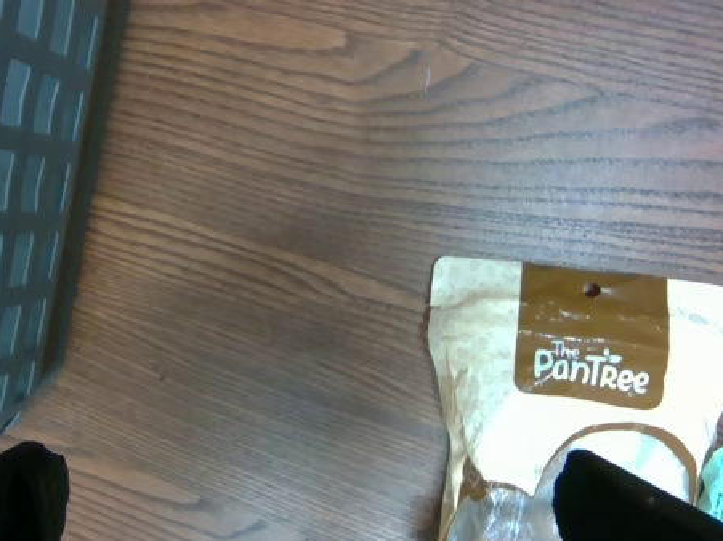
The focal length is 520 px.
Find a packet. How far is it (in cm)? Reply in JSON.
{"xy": [597, 360], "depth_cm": 24.6}
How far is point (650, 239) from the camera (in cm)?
25.9
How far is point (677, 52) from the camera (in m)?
0.25
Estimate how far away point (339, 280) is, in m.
0.29
